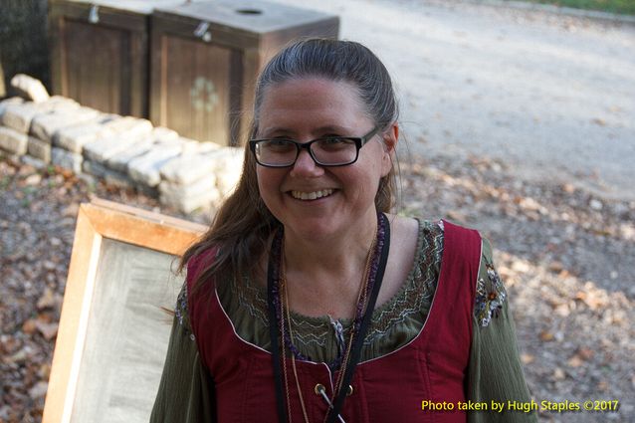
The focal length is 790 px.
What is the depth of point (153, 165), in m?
5.48
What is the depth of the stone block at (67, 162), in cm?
582.8
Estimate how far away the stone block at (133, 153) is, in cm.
562.5
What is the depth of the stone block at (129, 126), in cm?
615.6
